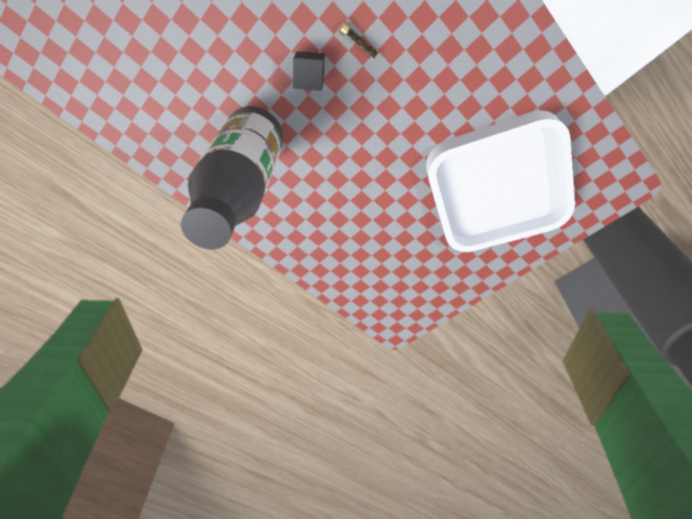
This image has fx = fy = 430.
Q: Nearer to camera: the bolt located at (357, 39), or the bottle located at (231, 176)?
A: The bottle is in front.
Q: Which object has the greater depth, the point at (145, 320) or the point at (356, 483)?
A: The point at (356, 483) is deeper.
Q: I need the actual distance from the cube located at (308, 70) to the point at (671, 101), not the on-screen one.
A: Roughly 126.7 cm in a straight line.
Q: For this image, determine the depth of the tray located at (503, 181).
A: 38.8 cm from the camera.
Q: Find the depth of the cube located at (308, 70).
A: It's about 31.8 cm away.
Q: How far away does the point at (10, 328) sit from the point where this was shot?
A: About 182.2 cm from the camera.
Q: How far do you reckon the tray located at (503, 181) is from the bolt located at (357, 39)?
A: Estimated: 17.6 cm.
